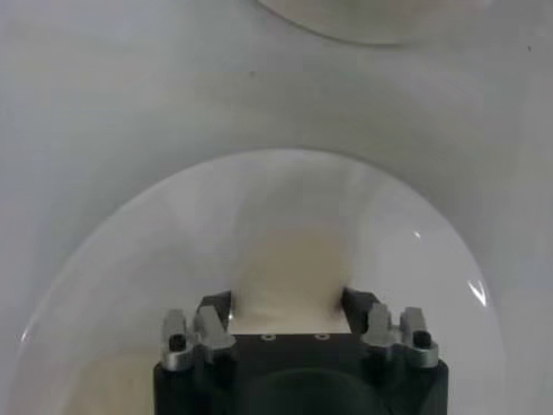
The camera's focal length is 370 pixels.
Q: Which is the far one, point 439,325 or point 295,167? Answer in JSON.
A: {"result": "point 439,325"}
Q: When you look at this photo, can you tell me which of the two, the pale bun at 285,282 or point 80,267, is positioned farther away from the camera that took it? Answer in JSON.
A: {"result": "pale bun at 285,282"}
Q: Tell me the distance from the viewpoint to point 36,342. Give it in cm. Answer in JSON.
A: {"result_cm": 19.2}
